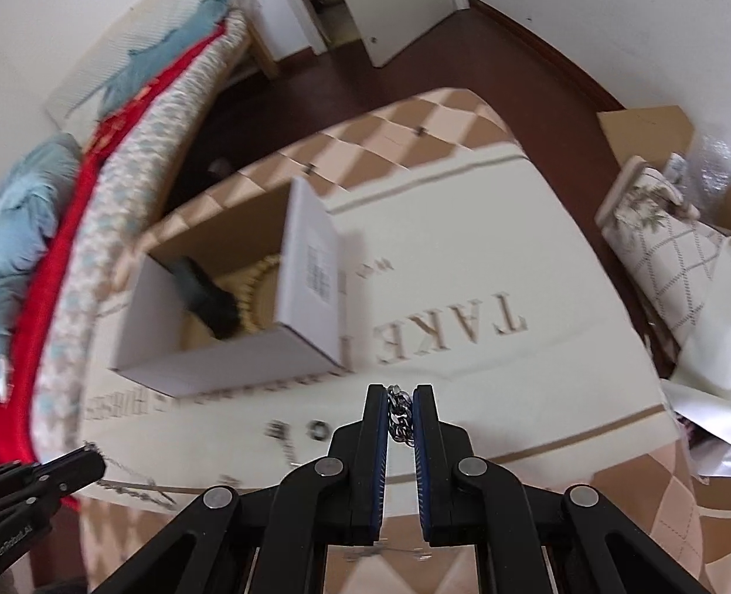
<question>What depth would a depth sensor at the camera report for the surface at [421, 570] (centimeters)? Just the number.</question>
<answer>16.1</answer>
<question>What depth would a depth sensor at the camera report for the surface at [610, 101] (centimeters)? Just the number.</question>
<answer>77.2</answer>
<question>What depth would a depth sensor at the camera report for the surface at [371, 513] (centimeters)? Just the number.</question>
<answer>6.4</answer>
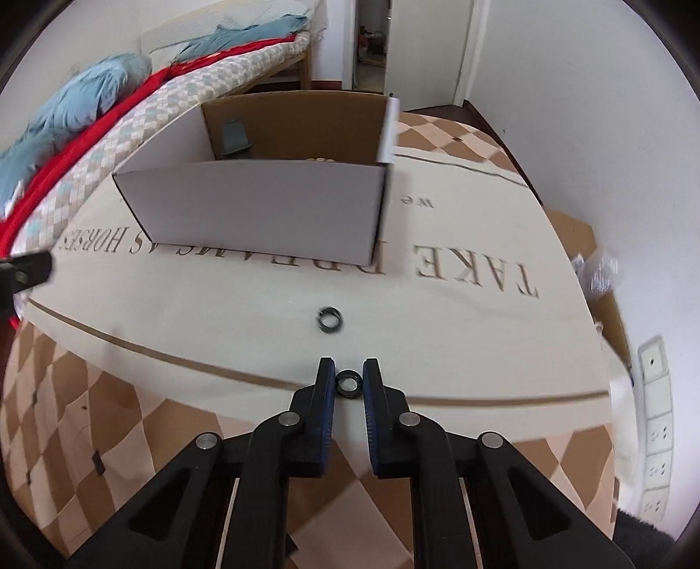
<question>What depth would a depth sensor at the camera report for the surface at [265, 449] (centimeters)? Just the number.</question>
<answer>6.0</answer>
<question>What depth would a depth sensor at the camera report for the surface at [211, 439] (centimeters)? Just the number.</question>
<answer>6.1</answer>
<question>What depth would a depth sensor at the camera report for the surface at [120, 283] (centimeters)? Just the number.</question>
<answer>15.4</answer>
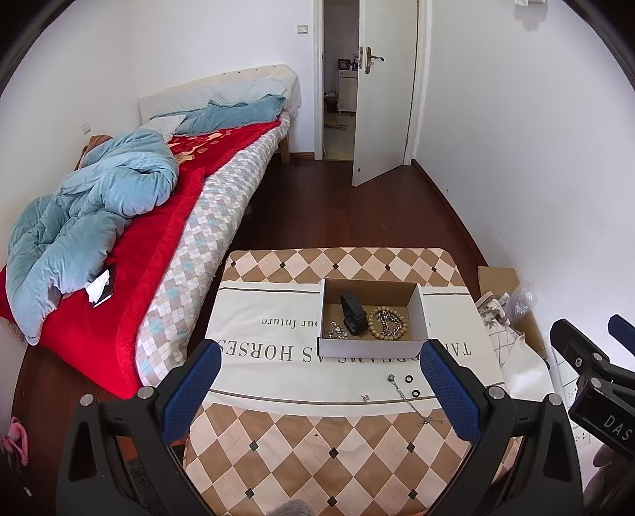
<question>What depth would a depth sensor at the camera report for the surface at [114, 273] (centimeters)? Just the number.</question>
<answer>45.4</answer>
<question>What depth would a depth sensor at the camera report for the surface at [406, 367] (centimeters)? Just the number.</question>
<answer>38.7</answer>
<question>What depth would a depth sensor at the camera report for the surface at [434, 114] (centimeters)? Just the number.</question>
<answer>152.0</answer>
